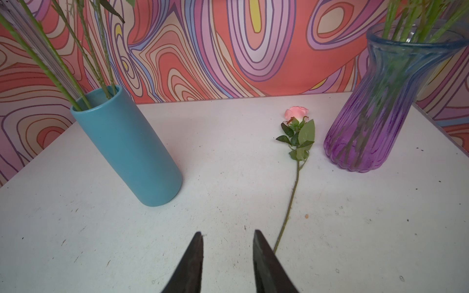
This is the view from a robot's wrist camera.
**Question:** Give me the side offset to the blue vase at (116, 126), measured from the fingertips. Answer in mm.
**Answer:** Approximately 145 mm to the left.

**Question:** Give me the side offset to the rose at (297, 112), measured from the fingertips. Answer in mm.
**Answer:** Approximately 187 mm to the right.

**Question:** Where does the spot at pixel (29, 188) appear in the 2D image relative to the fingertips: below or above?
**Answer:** In the 2D image, the spot at pixel (29, 188) is above the fingertips.

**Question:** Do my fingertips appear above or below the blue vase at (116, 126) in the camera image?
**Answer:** In the camera image, the fingertips are below the blue vase at (116, 126).

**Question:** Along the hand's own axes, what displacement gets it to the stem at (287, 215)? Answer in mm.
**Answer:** It's 113 mm to the right, 145 mm down and 144 mm forward.

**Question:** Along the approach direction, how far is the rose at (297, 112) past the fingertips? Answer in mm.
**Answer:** 342 mm in the pointing direction.

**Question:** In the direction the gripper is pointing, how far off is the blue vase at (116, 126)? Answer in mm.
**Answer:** I'd say 151 mm.

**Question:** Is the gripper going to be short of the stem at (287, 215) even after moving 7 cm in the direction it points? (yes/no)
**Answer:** Yes

